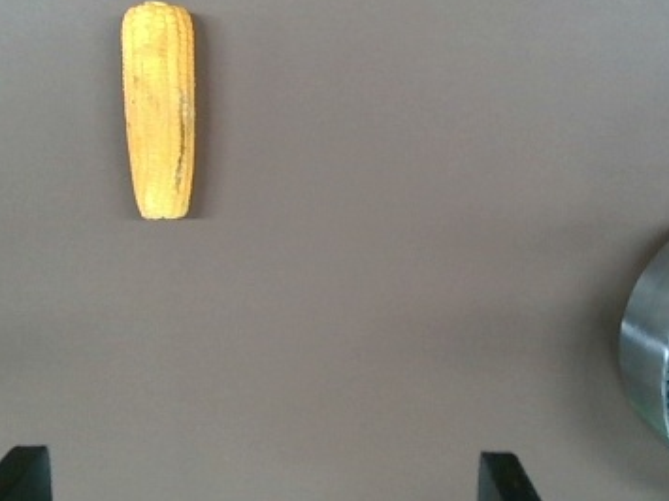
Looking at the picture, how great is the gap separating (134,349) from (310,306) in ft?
0.48

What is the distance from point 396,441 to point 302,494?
9.2cm

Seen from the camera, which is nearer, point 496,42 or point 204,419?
point 496,42

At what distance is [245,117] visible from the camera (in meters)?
0.55

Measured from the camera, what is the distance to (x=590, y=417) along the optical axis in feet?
2.02

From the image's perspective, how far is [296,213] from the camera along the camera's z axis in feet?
1.85

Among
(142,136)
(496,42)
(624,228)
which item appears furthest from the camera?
(624,228)

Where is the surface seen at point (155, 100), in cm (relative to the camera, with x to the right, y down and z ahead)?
(-12.4, -10.4, 49.7)

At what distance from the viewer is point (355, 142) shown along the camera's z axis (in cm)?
55.2

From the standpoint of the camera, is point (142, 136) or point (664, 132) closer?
point (142, 136)

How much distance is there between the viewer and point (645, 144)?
22.06 inches

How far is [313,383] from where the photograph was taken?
60.0 cm

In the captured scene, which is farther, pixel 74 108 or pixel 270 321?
pixel 270 321

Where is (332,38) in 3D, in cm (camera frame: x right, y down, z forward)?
(-0.2, -15.7, 53.2)

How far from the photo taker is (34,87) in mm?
534

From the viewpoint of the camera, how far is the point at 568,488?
63.2cm

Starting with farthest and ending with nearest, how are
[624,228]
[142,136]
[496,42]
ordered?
[624,228], [496,42], [142,136]

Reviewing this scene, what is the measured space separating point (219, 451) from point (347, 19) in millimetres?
362

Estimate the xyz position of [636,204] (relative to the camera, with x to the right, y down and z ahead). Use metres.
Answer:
(0.235, -0.036, 0.572)

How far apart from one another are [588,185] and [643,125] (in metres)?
0.06

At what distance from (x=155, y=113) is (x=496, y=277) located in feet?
0.95

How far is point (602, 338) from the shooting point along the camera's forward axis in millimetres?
599

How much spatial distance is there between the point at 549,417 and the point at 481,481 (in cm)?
49.7
